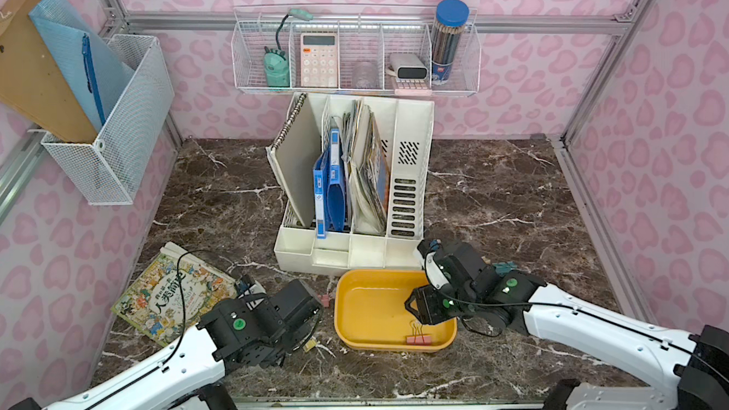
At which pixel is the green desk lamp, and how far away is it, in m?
(276, 65), 0.924 m
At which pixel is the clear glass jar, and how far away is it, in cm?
(364, 74), 97.2 cm
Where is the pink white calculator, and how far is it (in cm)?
(318, 58), 96.8 cm
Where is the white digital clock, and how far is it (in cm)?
(406, 68), 90.1 cm
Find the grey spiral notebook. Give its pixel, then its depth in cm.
(293, 149), 83.1 cm
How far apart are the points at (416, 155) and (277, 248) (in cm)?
43.1
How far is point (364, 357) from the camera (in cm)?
83.9
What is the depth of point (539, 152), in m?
1.198
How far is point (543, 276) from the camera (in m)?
0.951
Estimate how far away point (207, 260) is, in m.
0.983
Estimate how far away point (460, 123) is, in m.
1.238
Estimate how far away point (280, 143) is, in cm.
84.1
